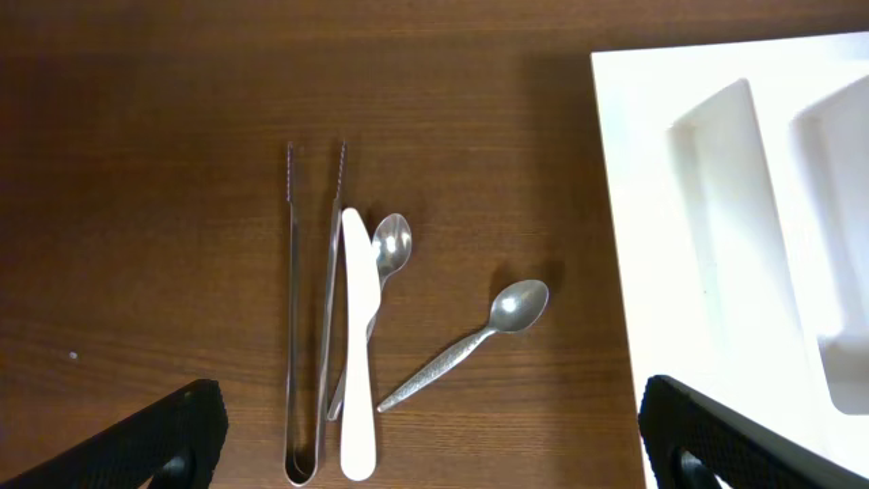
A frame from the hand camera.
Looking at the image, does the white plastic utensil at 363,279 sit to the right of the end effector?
No
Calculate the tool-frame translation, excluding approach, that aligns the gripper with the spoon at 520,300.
Right 5.4 cm, down 8.1 cm
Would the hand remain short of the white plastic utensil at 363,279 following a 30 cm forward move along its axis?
No
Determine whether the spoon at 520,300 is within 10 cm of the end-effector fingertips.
No
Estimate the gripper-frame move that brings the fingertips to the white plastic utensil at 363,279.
Left 4.9 cm, down 8.0 cm, forward 18.8 cm
